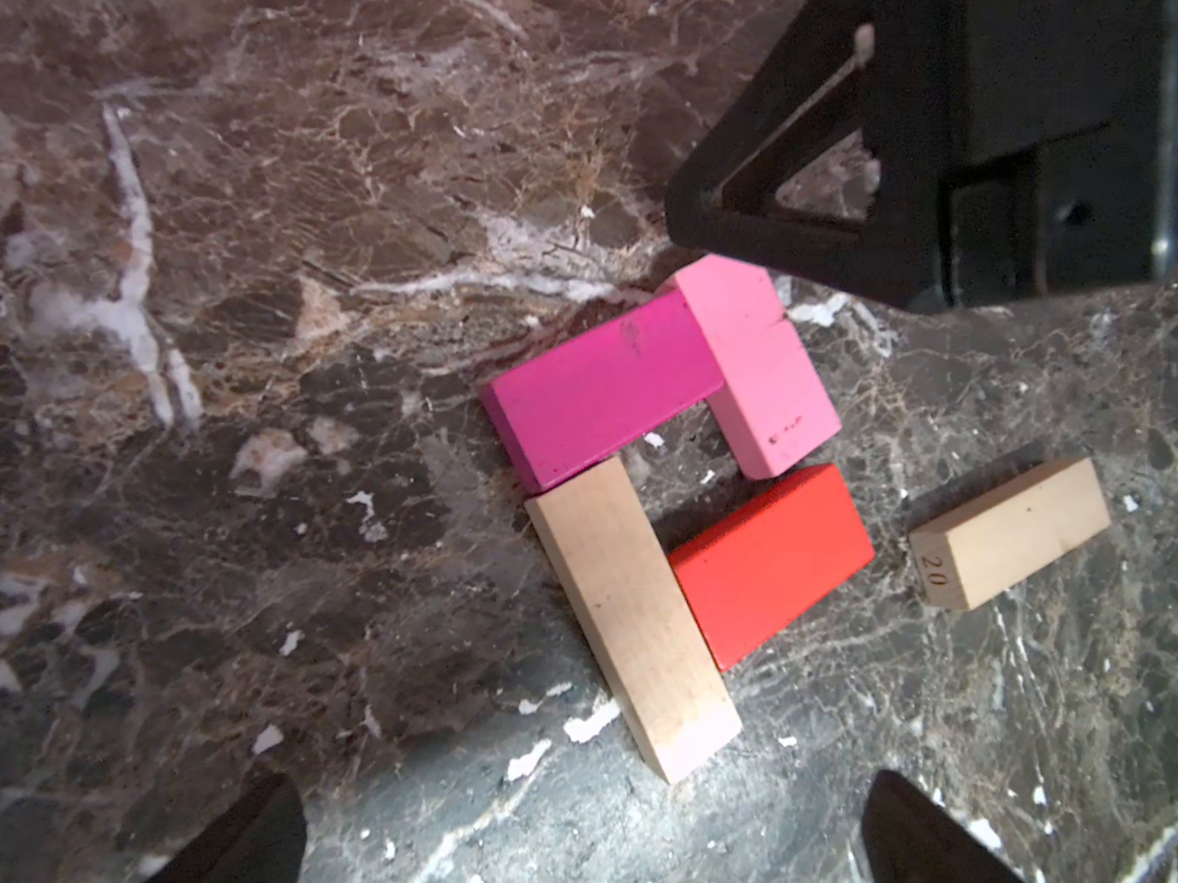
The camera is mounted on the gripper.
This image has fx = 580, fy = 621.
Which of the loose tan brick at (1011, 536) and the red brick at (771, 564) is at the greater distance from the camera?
That's the loose tan brick.

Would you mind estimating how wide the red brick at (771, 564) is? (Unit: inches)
Around 1.3 in, I'd say.

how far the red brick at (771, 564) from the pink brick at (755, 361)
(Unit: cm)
~5.3 cm

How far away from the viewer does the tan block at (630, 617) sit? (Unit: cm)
14.5 cm, roughly.

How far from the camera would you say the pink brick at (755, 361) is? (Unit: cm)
16.4 cm.

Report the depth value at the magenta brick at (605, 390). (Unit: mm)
It's 149 mm away.

